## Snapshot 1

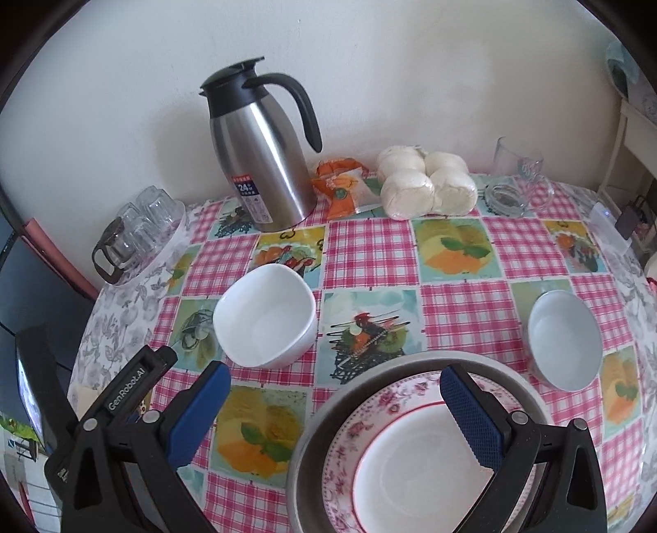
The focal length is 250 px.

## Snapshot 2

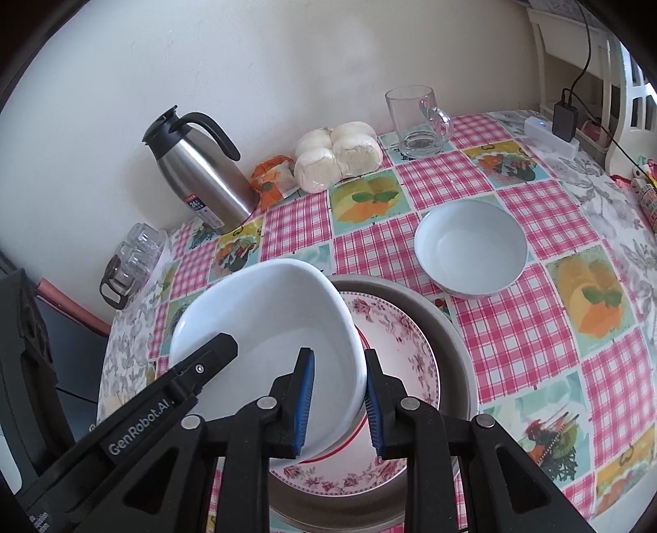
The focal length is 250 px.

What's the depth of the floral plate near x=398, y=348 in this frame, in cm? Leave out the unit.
21.3
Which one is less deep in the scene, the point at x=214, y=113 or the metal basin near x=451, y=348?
metal basin near x=451, y=348
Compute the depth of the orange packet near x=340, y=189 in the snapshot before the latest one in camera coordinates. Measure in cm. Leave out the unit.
37.1
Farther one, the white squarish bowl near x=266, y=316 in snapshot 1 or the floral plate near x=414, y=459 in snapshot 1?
white squarish bowl
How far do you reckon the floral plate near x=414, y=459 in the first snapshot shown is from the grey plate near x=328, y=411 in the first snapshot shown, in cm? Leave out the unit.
9.3
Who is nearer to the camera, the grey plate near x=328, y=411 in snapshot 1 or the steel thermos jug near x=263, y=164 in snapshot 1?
grey plate
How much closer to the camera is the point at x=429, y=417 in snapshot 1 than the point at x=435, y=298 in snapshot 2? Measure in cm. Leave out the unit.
11.3
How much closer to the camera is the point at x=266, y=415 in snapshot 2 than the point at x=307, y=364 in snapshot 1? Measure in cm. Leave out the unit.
21.0
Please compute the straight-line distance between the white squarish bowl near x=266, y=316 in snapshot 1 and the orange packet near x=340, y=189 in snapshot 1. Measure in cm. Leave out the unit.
22.1
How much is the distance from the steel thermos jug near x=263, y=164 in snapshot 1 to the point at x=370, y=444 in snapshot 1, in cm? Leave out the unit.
35.0
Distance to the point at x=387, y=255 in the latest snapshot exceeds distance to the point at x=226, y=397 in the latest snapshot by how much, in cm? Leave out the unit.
16.4
